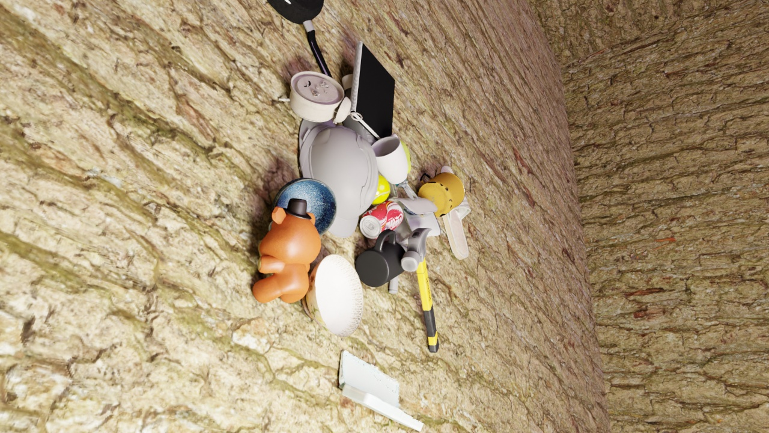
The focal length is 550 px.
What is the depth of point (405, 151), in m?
1.325
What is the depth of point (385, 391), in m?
1.009
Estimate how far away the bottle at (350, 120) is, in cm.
123.7
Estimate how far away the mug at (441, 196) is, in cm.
144.4
